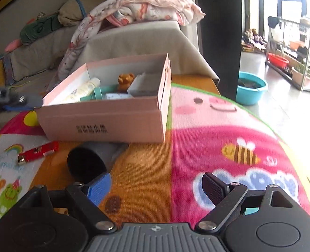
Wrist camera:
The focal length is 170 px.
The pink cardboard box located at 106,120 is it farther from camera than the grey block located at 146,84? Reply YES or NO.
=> NO.
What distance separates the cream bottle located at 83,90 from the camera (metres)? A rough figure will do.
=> ~0.33 metres.
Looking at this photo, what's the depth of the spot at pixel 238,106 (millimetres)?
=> ~289 millimetres.
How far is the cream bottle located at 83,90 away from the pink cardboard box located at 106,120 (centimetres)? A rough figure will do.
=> ~16 centimetres.
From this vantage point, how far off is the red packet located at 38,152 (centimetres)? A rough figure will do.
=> ~23 centimetres.
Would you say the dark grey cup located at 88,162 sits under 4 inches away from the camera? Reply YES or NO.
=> NO.
